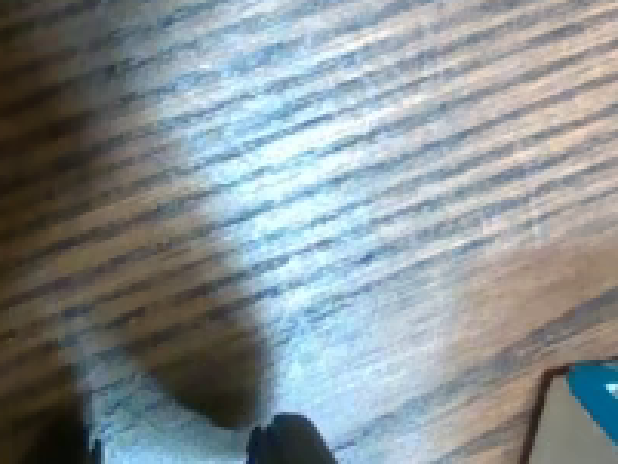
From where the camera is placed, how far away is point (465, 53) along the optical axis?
89mm

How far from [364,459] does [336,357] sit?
0.60 inches

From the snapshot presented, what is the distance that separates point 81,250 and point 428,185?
32mm

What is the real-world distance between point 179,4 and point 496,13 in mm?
28

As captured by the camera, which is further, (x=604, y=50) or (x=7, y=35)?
(x=604, y=50)

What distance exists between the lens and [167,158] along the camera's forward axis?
8.3cm

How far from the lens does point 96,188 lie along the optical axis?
3.24 inches

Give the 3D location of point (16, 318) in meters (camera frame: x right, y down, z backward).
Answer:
(-0.026, 0.008, -0.086)

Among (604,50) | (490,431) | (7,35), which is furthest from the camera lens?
(490,431)

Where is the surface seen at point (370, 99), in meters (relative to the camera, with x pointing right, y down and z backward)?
(0.005, -0.012, -0.088)

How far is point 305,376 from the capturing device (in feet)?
0.34

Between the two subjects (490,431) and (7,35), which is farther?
(490,431)

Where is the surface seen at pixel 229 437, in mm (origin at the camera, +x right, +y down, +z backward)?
(-8, 20, -103)

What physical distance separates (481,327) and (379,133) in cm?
2.8

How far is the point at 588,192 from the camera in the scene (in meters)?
0.10

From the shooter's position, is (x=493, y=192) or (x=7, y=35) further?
(x=493, y=192)

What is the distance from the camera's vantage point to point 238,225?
90mm

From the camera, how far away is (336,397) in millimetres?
105

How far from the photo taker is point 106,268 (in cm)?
8.7

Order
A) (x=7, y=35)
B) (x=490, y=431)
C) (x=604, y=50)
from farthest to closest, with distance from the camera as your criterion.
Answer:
1. (x=490, y=431)
2. (x=604, y=50)
3. (x=7, y=35)

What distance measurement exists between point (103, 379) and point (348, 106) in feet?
0.11

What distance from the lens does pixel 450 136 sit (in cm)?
9.3
